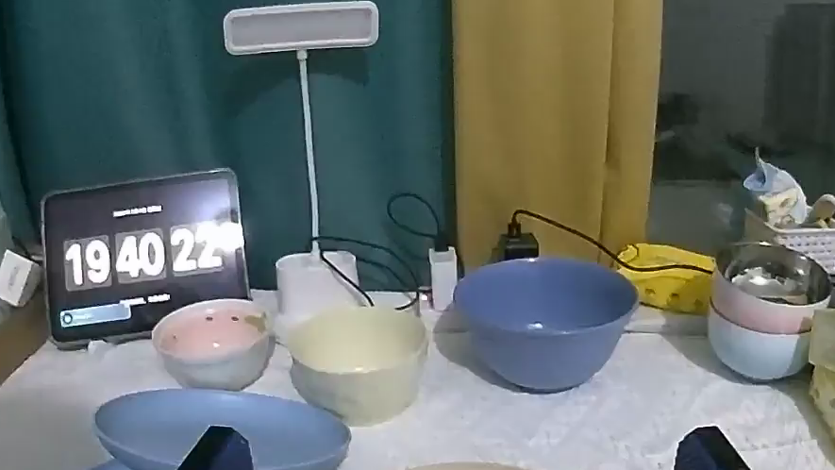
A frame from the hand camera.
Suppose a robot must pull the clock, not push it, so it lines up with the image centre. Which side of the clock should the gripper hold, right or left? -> right
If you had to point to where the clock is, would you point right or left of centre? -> left
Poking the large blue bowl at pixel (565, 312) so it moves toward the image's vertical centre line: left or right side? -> right
